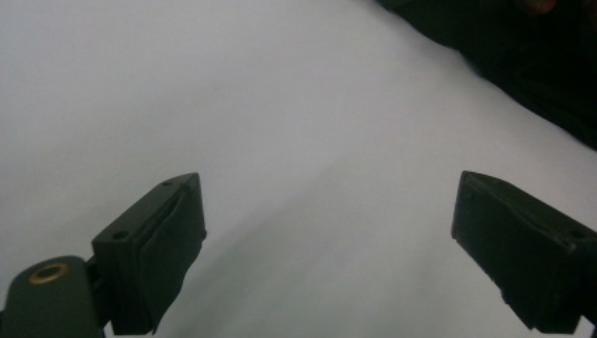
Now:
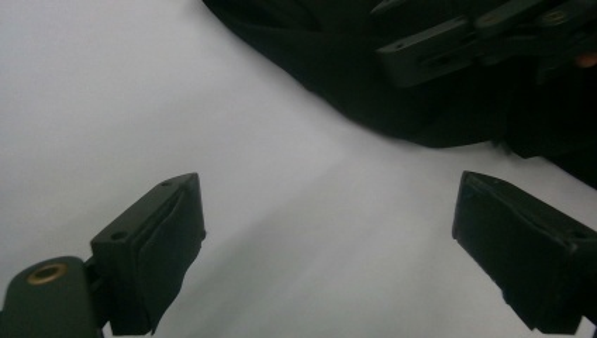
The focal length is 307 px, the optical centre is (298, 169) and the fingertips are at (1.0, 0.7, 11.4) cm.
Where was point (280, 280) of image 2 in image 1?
[279, 275]
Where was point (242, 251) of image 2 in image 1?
[242, 246]
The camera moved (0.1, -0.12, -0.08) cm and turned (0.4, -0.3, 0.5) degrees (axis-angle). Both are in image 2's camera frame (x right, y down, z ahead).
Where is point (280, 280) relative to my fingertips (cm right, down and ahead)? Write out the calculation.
Same point in image 1: (279, 275)
Lens distortion: small
Without the rotation = (279, 275) rotated by (-0.4, 0.3, -0.5) degrees = (282, 278)
Disparity in x = 282 - 280 = 2 px, too small to triangulate
Depth ~ 13.0 cm
Right of the camera = (x - centre x) * depth / focal length = (280 - 298) * 13.0 / 307 = -0.8 cm
Down from the camera = (y - centre y) * depth / focal length = (280 - 169) * 13.0 / 307 = 4.7 cm
Offset = (right, down, depth) - fingertips = (-0.8, 4.7, 13.0) - (1.0, 0.7, 11.4) = (-1.8, 4.0, 1.6) cm
Is that point where the fingertips would close? no
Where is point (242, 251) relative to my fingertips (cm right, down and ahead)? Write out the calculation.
Same point in image 1: (242, 246)
Lens distortion: small
Without the rotation = (242, 246) rotated by (-0.4, 0.3, -0.5) degrees = (244, 249)
Disparity in x = 244 - 242 = 2 px, too small to triangulate
Depth ~ 13.4 cm
Right of the camera = (x - centre x) * depth / focal length = (242 - 298) * 13.4 / 307 = -2.4 cm
Down from the camera = (y - centre y) * depth / focal length = (251 - 169) * 13.4 / 307 = 3.6 cm
Offset = (right, down, depth) - fingertips = (-2.4, 3.6, 13.4) - (1.0, 0.7, 11.4) = (-3.4, 2.9, 2.0) cm
Is that point where the fingertips would close? no
